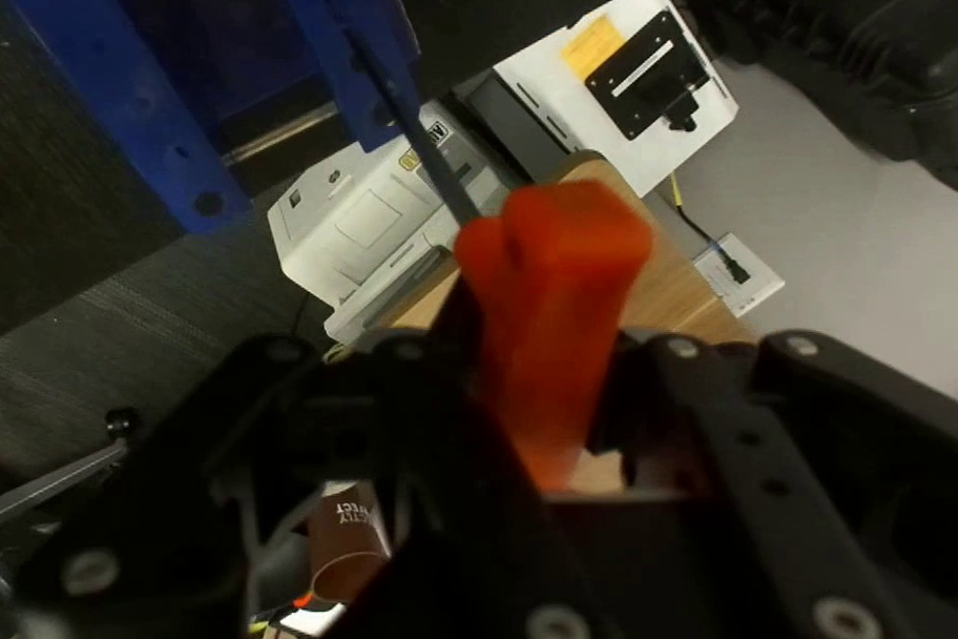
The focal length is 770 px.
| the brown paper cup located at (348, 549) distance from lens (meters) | 0.826 |
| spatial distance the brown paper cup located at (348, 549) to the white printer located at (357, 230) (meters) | 0.664 |
